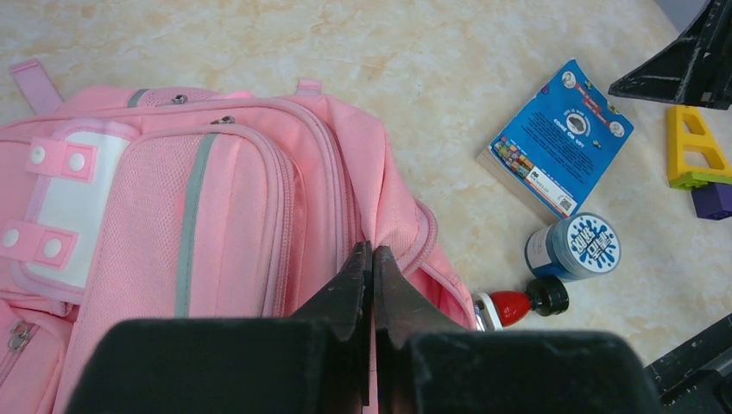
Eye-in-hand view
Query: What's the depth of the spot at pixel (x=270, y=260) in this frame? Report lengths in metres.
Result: 0.160 m.
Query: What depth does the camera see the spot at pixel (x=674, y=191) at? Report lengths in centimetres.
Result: 50.3 cm.
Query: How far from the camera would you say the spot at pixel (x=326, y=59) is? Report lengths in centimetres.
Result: 46.9 cm.
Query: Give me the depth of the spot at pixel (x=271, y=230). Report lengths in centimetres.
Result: 16.2 cm.
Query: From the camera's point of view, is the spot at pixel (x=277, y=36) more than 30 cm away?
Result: Yes.
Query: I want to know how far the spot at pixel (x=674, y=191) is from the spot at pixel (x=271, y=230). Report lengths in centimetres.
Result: 57.1 cm.
